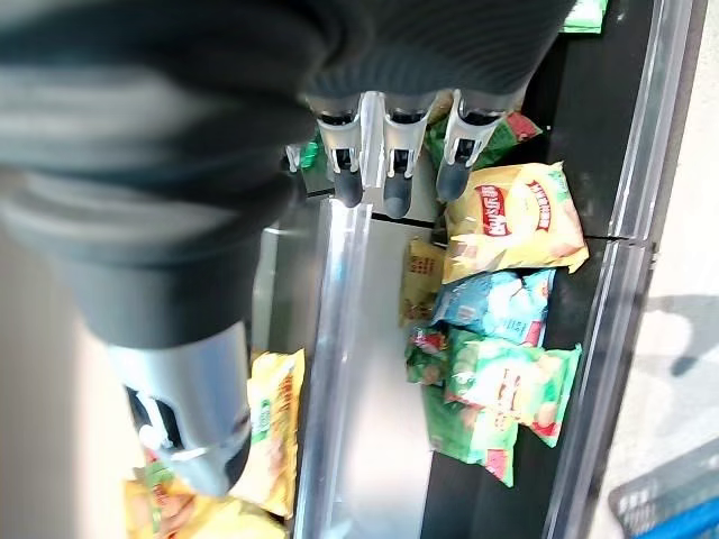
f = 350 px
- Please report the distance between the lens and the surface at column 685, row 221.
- I'd estimate 21.4 inches.
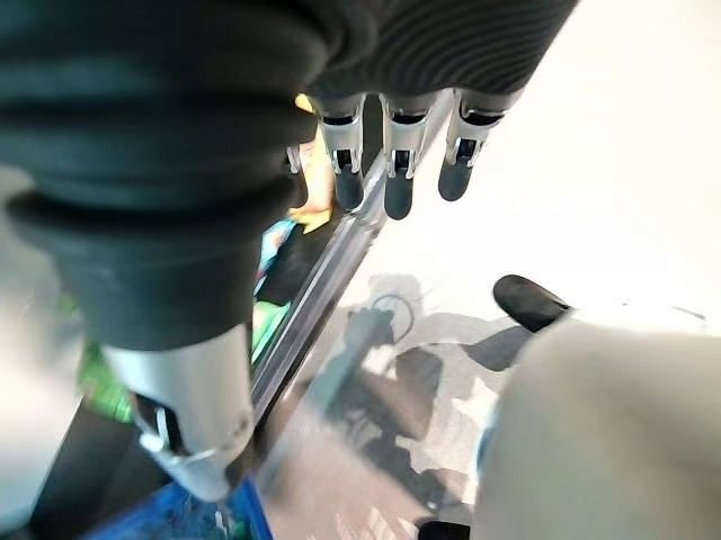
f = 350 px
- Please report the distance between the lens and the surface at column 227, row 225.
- I'd estimate 2.2 inches.
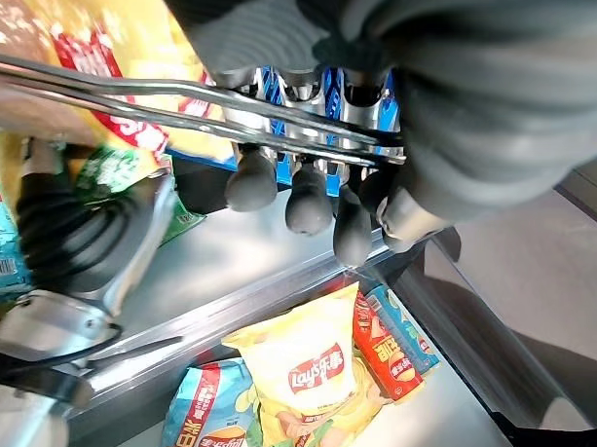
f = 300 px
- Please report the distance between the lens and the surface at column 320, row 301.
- I'd estimate 16.0 inches.
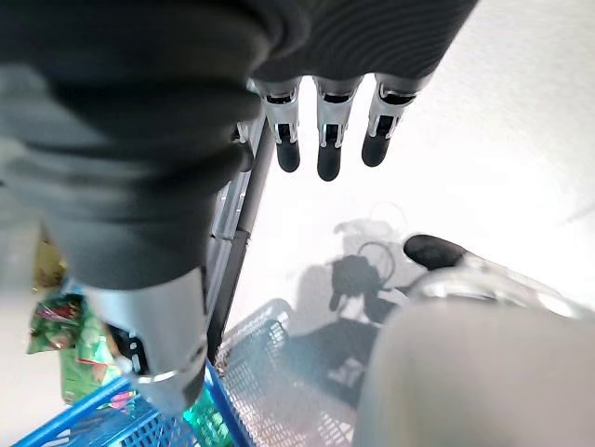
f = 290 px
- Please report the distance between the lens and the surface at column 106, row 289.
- I'd estimate 2.5 inches.
